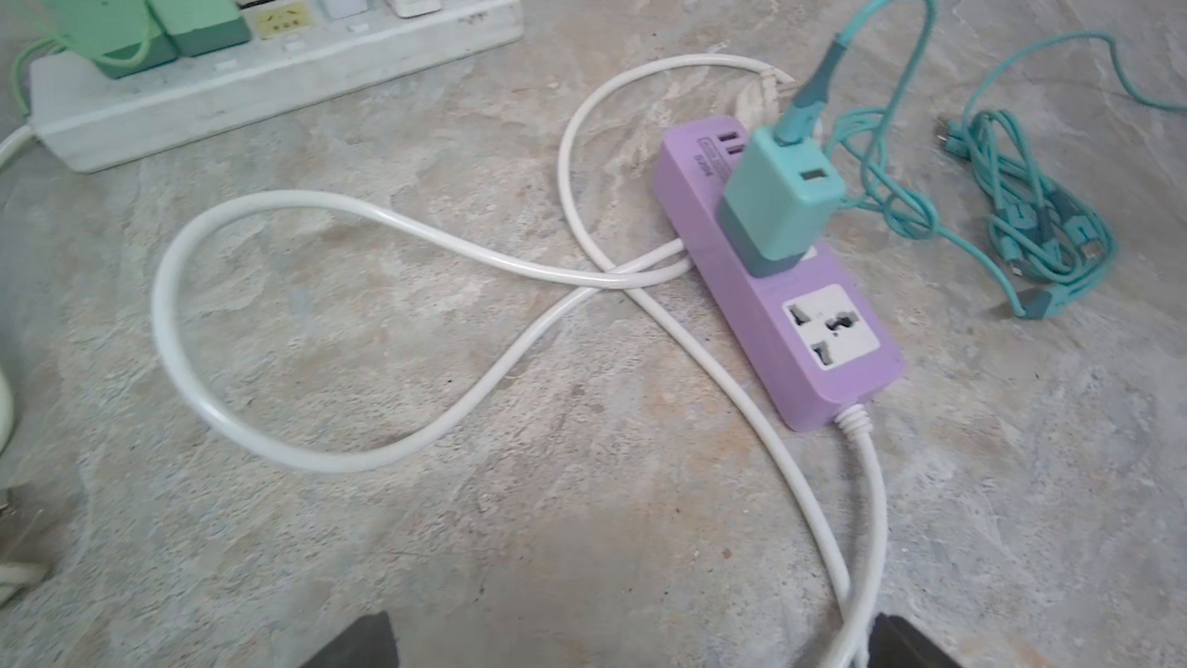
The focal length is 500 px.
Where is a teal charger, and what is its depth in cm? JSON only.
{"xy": [778, 201], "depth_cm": 19.7}
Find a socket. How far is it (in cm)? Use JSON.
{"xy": [829, 326], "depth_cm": 22.1}
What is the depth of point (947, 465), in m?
0.227
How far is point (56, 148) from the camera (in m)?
0.287
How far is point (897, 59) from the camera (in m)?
0.396
